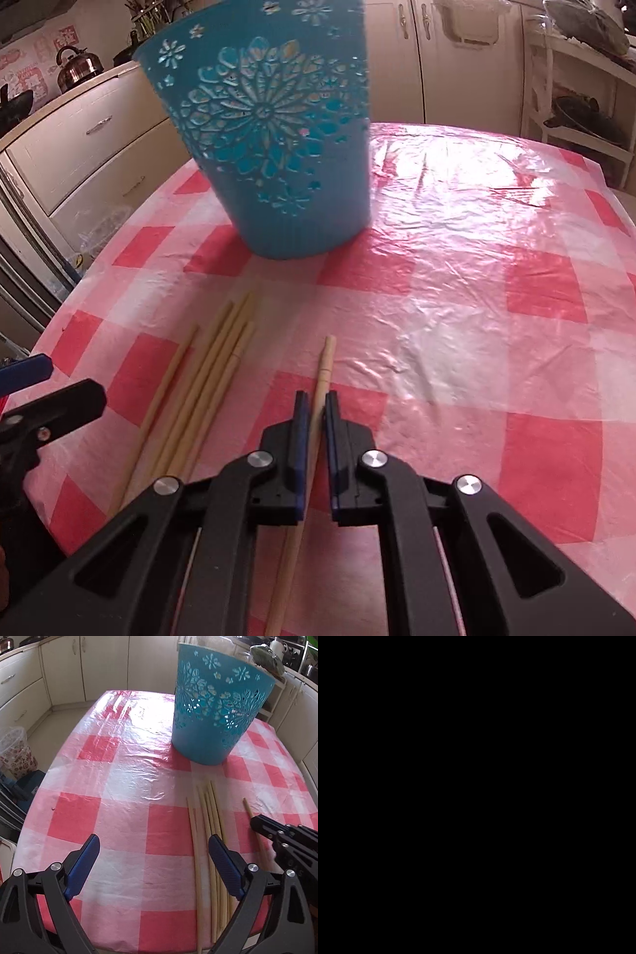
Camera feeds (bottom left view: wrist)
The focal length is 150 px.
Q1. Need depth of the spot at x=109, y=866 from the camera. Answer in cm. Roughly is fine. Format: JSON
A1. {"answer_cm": 13}

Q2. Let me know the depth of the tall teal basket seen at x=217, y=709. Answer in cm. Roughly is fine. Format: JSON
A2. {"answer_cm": 14}

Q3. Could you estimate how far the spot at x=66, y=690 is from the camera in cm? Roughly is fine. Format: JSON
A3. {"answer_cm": 86}

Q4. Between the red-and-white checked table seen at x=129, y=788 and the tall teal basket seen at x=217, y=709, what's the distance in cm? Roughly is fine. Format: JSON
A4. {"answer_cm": 14}

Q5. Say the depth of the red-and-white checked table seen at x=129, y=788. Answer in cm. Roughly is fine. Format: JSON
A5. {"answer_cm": 18}

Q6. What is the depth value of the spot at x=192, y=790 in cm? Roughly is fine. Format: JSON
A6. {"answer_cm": 19}

